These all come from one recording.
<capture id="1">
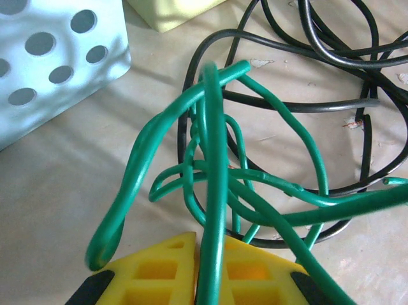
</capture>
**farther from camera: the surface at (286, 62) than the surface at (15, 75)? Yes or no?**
yes

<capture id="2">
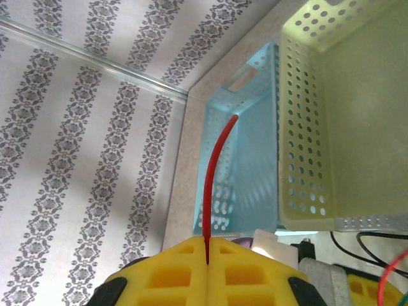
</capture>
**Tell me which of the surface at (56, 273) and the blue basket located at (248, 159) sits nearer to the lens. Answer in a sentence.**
I'd say the blue basket located at (248, 159).

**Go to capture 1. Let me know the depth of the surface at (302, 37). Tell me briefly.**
Roughly 13.7 centimeters from the viewpoint.

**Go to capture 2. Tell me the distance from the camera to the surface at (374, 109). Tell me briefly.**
29.1 centimeters, roughly.

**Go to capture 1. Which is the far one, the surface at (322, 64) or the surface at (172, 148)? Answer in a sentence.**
It's the surface at (322, 64).

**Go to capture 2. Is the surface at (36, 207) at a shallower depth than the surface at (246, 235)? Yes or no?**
no

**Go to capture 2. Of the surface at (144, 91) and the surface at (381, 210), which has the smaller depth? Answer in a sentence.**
That would be the surface at (381, 210).

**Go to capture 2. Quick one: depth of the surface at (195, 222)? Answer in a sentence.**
It's about 44.4 centimeters away.

